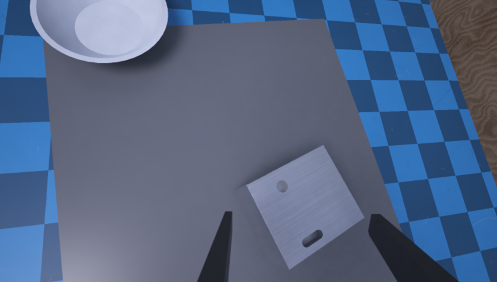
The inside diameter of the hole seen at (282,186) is 1 cm.
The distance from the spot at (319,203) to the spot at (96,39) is 26 cm.
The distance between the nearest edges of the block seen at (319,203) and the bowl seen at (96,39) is 15 cm.
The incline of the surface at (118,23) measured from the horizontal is 0 deg.
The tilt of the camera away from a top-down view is 21 deg.
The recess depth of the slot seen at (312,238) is 1 cm.
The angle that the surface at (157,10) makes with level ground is 54 deg.
